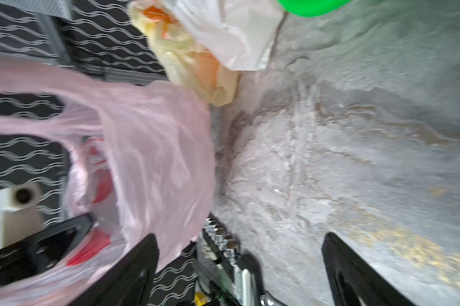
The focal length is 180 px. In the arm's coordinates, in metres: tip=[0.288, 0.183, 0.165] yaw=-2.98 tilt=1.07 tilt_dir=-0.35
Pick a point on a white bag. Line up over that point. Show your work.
White bag: pixel (231, 16)
Spot straight below the gripper: (378, 195)
Offset right in the picture ≈ -0.128 m
Offset up in the picture ≈ 0.198 m
Picture right, in the arm's axes = (cos(yaw), sin(yaw)) = (cos(-2.98), sin(-2.98)) = (-0.987, -0.161)
Picture up, in the arm's axes = (-sin(yaw), cos(yaw)) = (0.161, -0.987)
Move = offset right · picture right + offset up · picture up = -0.128 · (-0.987, -0.161) + 0.198 · (0.161, -0.987) = (0.158, -0.175) m
New position = tip + move = (0.288, 0.183) + (0.158, -0.175) = (0.446, 0.008) m
Length of the move = √(0.158² + (-0.175)²) = 0.236 m
Lined up to begin with (within 0.02 m)? 0.236 ≥ 0.02, so no
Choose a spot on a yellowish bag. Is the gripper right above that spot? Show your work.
Yellowish bag: pixel (193, 68)
Spot straight below the gripper: (378, 195)
Offset right in the picture ≈ -0.281 m
Offset up in the picture ≈ 0.184 m
Picture right, in the arm's axes = (cos(yaw), sin(yaw)) = (cos(-2.98), sin(-2.98)) = (-0.987, -0.161)
Picture up, in the arm's axes = (-sin(yaw), cos(yaw)) = (0.161, -0.987)
Move = offset right · picture right + offset up · picture up = -0.281 · (-0.987, -0.161) + 0.184 · (0.161, -0.987) = (0.307, -0.136) m
New position = tip + move = (0.288, 0.183) + (0.307, -0.136) = (0.595, 0.047) m
Length of the move = √(0.307² + (-0.136)²) = 0.336 m
Lined up (within 0.02 m)? 0.336 ≥ 0.02, so no
